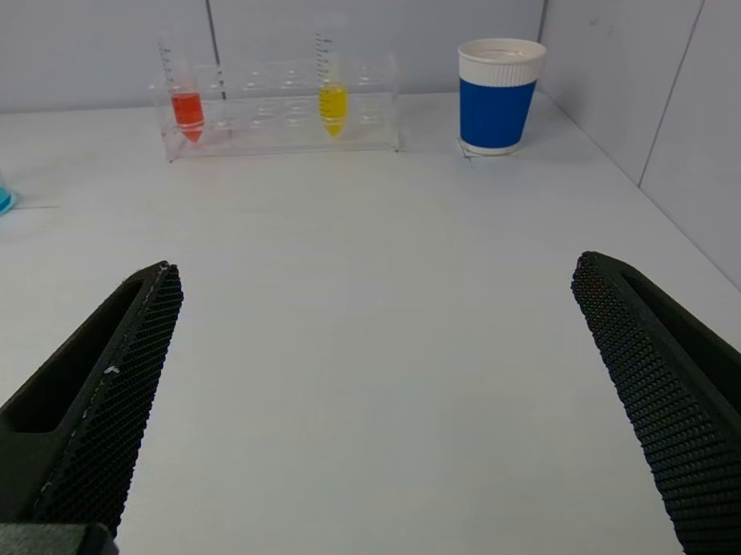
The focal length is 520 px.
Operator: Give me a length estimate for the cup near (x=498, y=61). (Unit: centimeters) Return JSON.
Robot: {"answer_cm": 10.8}
